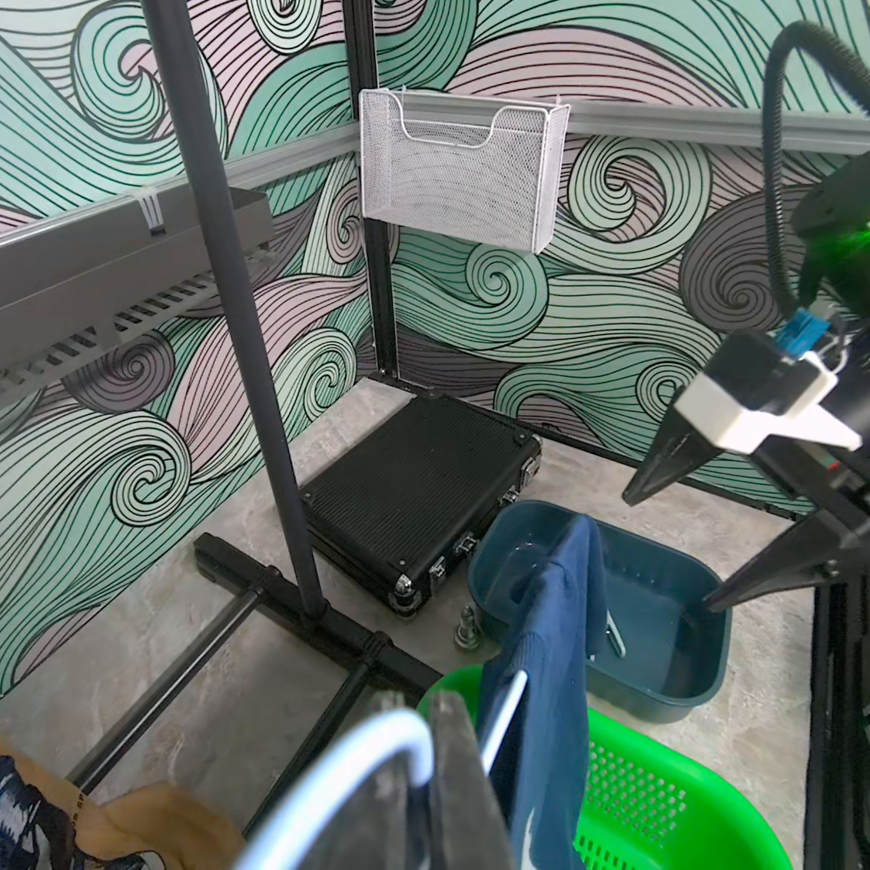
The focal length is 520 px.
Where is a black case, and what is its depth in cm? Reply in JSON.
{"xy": [405, 503], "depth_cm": 63.0}
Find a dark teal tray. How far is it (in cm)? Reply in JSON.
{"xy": [656, 586], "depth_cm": 57.8}
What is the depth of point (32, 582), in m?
0.570
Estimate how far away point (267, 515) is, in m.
0.714
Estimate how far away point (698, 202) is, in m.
0.606
